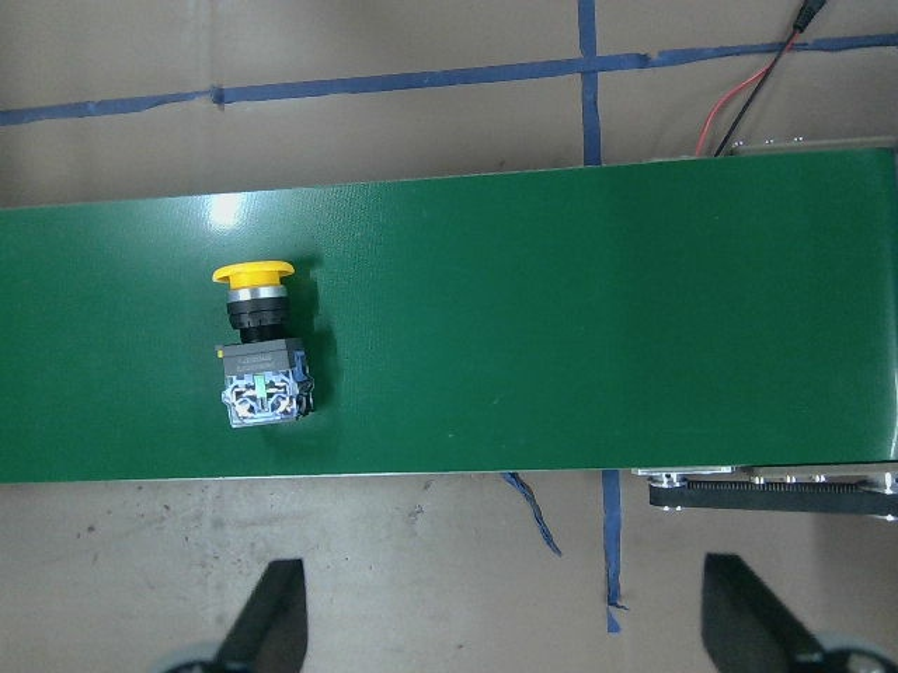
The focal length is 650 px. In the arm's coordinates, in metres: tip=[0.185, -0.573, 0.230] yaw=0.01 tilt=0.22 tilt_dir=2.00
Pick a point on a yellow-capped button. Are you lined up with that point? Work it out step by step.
Yellow-capped button: pixel (247, 274)
Going straight down, the gripper lands at: (510, 466)
Gap right in the image ≈ -0.125 m
Gap up in the image ≈ 0.105 m
Image right, in the arm's axes = (cos(yaw), sin(yaw)) = (cos(0.01), sin(0.01)) = (1.000, 0.010)
Image up, in the arm's axes = (-sin(yaw), cos(yaw)) = (-0.010, 1.000)
Move = gap right * image right + gap up * image up = -0.125 * (1.000, 0.010) + 0.105 * (-0.010, 1.000) = (-0.126, 0.104) m
Goal = tip + move = (0.185, -0.573) + (-0.126, 0.104) = (0.059, -0.469) m
Distance to move = sqrt((-0.126)^2 + 0.104^2) = 0.163 m
Lined up (within 0.02 m)? 0.163 >= 0.02, so no
